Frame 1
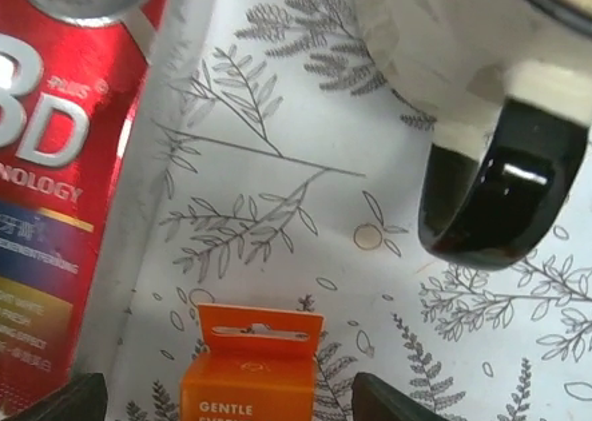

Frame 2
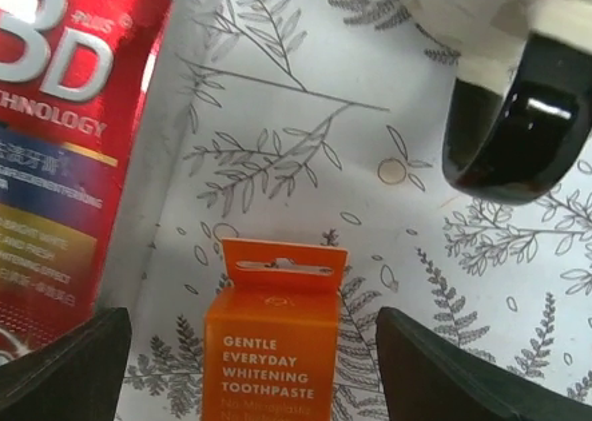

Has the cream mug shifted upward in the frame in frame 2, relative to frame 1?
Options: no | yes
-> yes
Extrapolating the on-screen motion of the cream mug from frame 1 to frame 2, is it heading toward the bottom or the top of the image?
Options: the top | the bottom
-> the top
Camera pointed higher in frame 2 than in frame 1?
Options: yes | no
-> no
